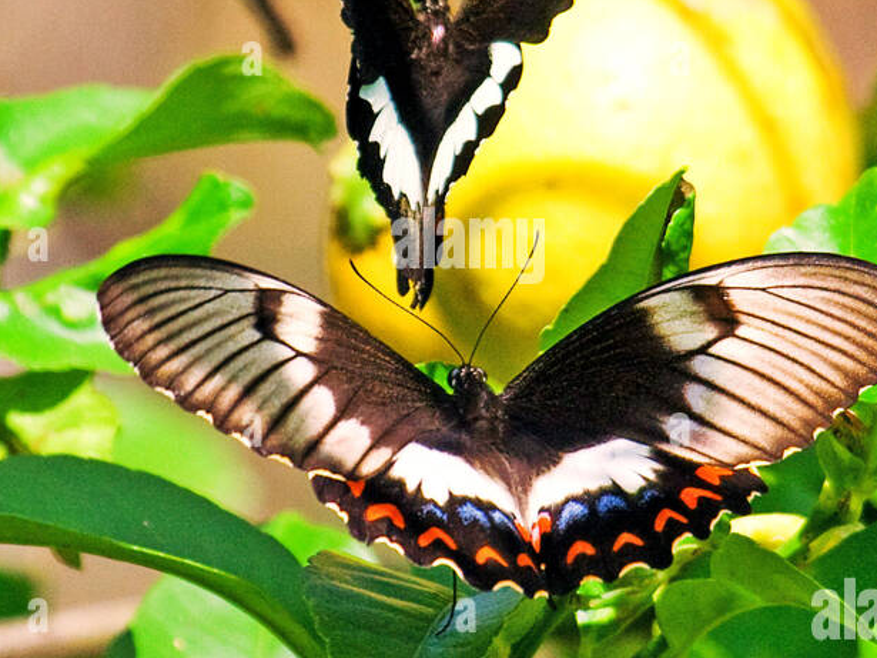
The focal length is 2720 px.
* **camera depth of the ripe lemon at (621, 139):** 38.5 centimetres
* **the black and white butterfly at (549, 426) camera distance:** 37.4 centimetres
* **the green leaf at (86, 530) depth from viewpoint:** 33.4 centimetres
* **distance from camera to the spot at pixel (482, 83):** 36.6 centimetres
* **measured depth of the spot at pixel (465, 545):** 33.2 centimetres
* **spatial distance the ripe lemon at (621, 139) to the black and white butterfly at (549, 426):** 4.3 centimetres
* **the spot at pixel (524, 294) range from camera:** 39.6 centimetres
